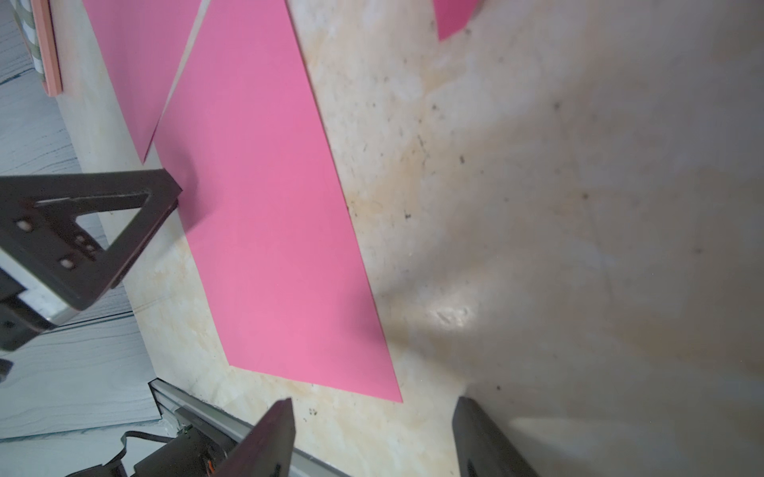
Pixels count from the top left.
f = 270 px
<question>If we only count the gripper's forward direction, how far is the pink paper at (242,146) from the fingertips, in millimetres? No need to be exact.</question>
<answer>Approx. 78 millimetres.</answer>
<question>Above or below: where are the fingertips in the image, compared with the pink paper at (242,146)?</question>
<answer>Below.</answer>
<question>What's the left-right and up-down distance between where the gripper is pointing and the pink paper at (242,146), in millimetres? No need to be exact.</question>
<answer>68 millimetres to the left; 72 millimetres up.</answer>
